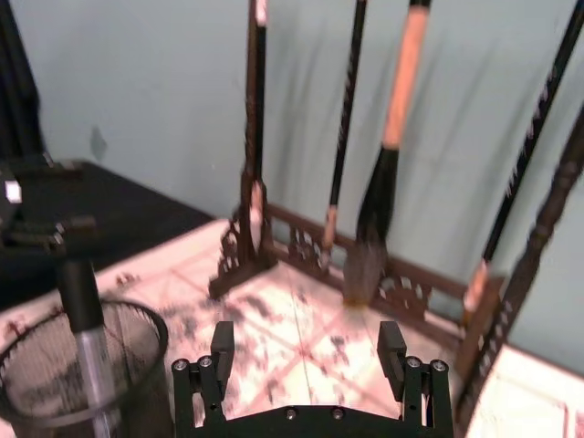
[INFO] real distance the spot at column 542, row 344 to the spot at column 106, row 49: 809 mm
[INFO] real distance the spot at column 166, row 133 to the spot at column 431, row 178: 466 mm
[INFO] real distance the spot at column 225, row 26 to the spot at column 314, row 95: 168 mm
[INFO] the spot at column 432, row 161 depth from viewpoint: 384 mm
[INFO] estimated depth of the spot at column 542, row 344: 398 mm
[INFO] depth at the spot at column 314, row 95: 424 mm
